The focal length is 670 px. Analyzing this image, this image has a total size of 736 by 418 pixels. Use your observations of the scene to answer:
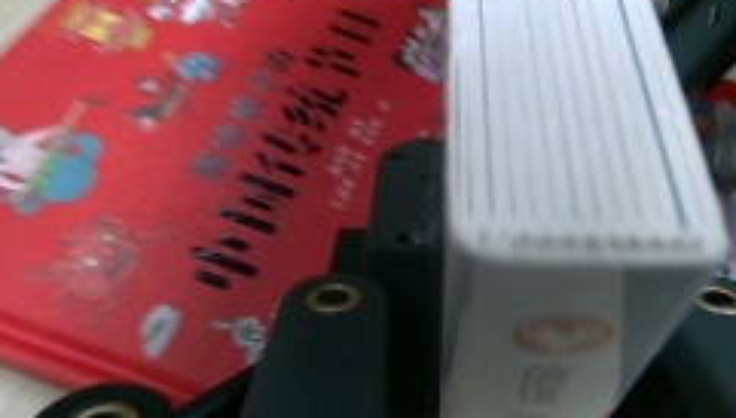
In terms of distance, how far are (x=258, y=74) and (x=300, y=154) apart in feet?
0.108

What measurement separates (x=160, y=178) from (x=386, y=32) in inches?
3.58

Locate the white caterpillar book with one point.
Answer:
(575, 90)

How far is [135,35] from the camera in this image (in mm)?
212

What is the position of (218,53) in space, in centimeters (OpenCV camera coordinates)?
(-4.7, -5.0, 21.2)

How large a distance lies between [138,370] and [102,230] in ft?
0.128

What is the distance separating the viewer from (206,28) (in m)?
0.217

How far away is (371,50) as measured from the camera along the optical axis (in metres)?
0.221

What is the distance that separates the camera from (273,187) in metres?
0.190

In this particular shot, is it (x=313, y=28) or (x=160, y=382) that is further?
(x=313, y=28)

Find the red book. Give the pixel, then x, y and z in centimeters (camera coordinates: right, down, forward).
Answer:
(163, 151), at (-5.7, -1.7, 19.2)

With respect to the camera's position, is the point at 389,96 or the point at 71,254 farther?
the point at 389,96

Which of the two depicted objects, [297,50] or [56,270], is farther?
[297,50]

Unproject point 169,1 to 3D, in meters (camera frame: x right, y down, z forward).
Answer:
(-0.066, -0.069, 0.221)

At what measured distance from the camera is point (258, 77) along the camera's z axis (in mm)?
209

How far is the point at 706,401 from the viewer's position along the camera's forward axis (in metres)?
0.059

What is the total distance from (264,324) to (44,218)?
0.208 feet

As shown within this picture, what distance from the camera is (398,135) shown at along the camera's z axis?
0.672 ft

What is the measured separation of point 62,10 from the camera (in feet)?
0.702
